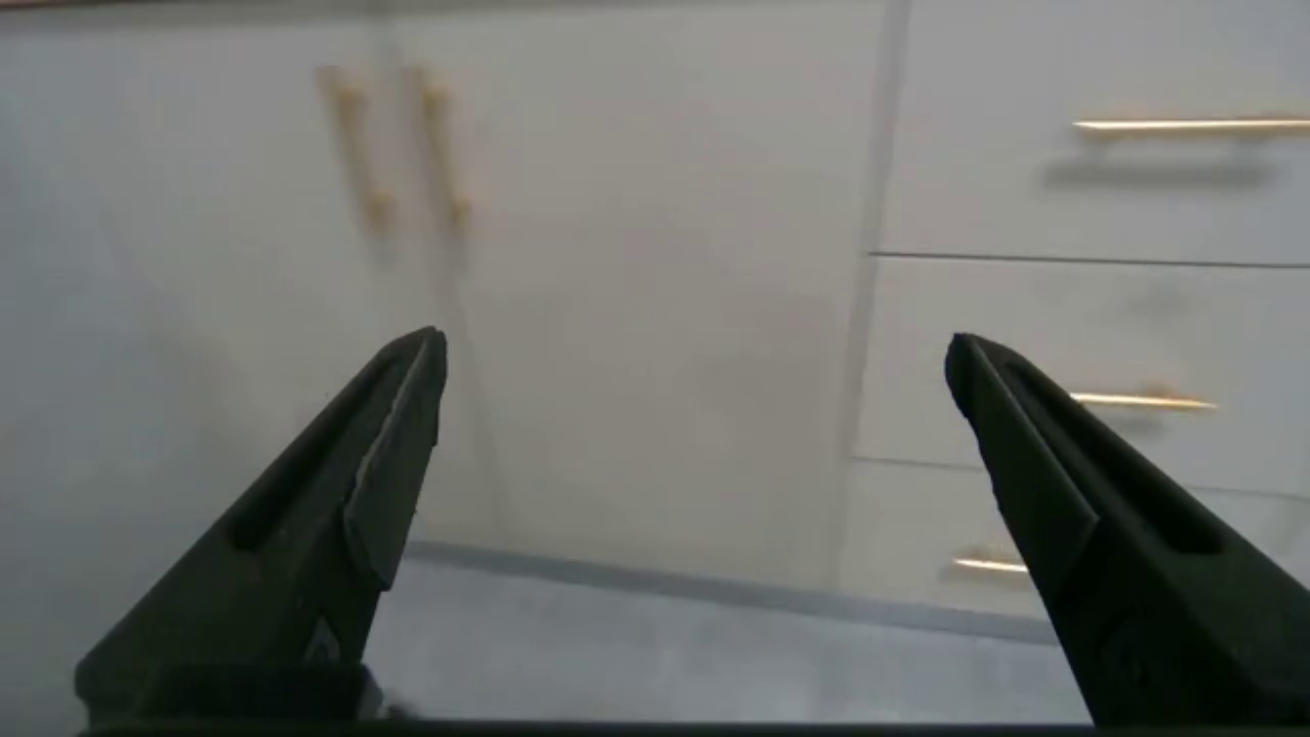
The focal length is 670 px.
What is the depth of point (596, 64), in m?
0.488
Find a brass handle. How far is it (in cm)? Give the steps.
Pixel: (348, 101)
Edges: (335, 65), (386, 227)
Span in pixels = sqrt((386 - 335)**2 + (227 - 65)**2) = 170 px
True span ~ 13.7 cm
Depth = focal length * true span / span in pixels = 670 * 13.7 / 170 = 54.0 cm
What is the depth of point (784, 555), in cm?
71.9
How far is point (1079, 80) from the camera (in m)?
0.427
